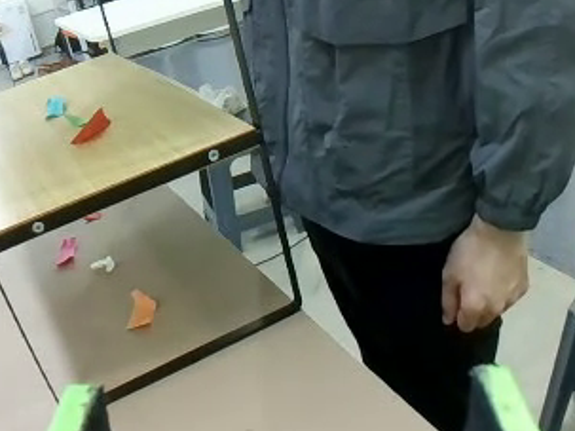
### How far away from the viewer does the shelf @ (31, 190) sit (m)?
about 0.463 m

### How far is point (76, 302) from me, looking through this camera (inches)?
about 24.6 in

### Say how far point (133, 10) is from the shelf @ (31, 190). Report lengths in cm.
about 175.0 cm

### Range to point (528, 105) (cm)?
about 46.6 cm

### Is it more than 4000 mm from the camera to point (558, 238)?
no

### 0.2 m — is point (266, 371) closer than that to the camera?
no

